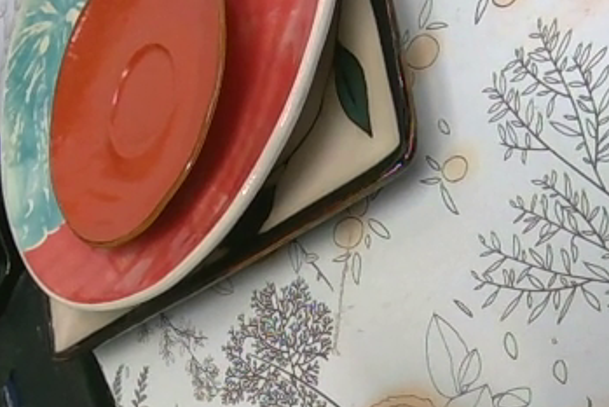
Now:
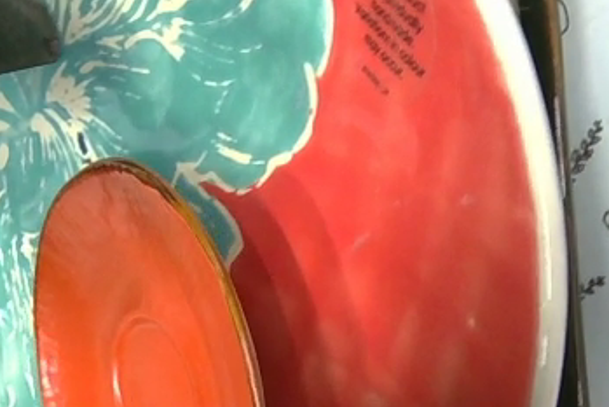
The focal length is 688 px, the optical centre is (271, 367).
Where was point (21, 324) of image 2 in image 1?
[45, 154]
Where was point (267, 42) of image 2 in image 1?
out of view
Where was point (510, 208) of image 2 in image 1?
out of view
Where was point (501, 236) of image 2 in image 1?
out of view
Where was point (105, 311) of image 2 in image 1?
[108, 79]
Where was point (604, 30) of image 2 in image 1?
out of view
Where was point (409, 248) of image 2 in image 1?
out of view
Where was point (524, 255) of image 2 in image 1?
out of view
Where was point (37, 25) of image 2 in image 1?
out of view
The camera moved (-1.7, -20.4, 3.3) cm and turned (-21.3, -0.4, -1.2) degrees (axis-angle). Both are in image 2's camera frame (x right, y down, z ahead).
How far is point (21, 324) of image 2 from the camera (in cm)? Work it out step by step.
Match in image 1: (45, 154)
Lens distortion: small
With the camera's turn undone = (45, 154) rotated by (21.3, 0.4, 1.2) degrees = (9, -186)
Disparity in y = -186 - 324 = -510 px
Pixels from centre = -186 - 367 = -553 px
Depth = (focal length * move down - pixels from centre * move ahead) / disparity = (688 * (-20.4) - (-553) * 3.3) / (-510) = (-14035.2 - (-1824.9)) / (-510) = -12210.3 / (-510) = 23.9 cm
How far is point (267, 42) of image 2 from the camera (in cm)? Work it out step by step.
Match in image 1: out of view, so can't triangulate
Depth: about 14.6 cm
